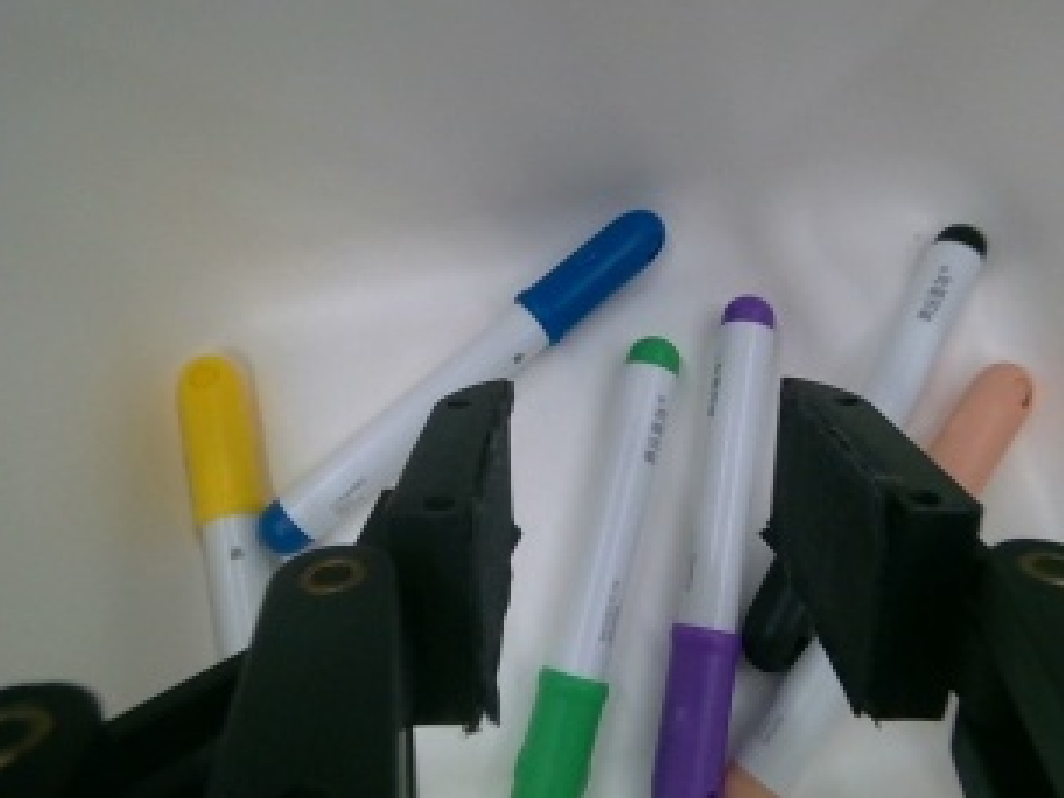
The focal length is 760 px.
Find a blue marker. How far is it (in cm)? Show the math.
Position in the image: (540, 327)
Opposite edges: (269, 547), (661, 219)
Apparent size = sqrt((661 - 269)**2 + (547 - 219)**2) = 511 px
Real size ~ 13.4 cm
Depth = focal length * real size / apparent size = 760 * 13.4 / 511 = 19.9 cm
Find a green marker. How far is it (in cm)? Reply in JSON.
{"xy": [621, 530], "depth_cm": 20.1}
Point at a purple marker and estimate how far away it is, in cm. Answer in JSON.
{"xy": [722, 491], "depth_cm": 19.9}
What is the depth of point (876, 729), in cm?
19.3
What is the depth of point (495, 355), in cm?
20.4
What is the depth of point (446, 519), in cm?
7.8
